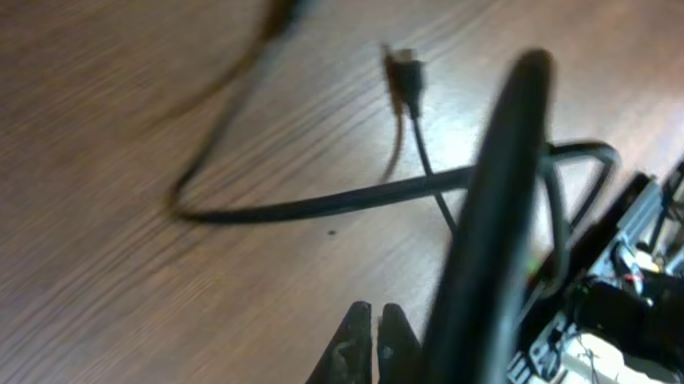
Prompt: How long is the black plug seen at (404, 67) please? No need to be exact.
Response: 2 inches.

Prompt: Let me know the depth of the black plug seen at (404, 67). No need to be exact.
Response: 13 inches.

